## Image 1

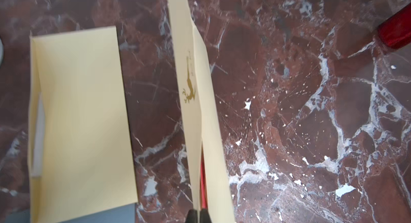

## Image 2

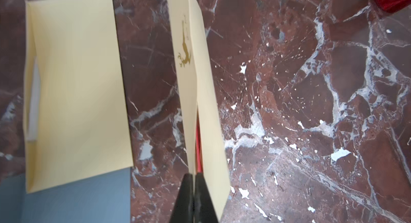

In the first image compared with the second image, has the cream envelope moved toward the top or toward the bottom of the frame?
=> toward the bottom
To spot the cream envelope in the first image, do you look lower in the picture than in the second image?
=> yes
